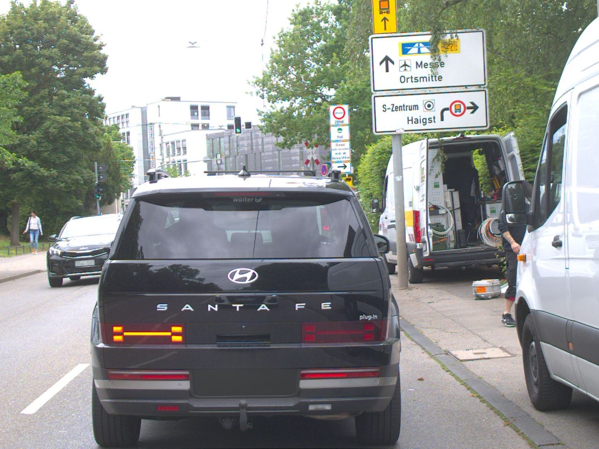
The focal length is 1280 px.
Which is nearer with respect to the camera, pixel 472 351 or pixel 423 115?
pixel 472 351

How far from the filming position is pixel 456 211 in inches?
896

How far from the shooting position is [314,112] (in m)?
61.0

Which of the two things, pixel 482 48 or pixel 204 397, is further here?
pixel 482 48

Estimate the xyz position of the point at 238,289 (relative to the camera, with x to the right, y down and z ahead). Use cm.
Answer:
(-33, 35, 699)

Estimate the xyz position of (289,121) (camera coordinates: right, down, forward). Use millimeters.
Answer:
(-462, -5058, 63103)

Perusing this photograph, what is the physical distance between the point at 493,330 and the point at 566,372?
21.4 feet

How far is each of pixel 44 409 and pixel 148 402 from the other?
2.82 metres

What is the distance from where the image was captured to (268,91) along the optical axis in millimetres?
62176

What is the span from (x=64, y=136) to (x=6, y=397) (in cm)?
4792

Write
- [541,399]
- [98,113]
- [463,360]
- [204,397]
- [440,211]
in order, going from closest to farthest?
[204,397] → [541,399] → [463,360] → [440,211] → [98,113]

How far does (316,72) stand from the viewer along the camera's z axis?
208 feet

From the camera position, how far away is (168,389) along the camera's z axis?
7.10m

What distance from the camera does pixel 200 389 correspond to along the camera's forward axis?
269 inches

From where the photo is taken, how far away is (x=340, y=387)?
7.05 metres

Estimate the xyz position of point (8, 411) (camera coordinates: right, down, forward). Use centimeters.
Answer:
(-220, 140, 966)

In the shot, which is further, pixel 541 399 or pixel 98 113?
pixel 98 113

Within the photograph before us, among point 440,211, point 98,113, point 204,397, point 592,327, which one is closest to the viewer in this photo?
point 204,397

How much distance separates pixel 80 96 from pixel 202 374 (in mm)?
52285

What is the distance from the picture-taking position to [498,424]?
29.5 ft

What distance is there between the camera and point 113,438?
306 inches

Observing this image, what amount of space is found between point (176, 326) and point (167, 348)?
14cm

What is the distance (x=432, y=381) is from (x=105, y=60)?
4899 cm
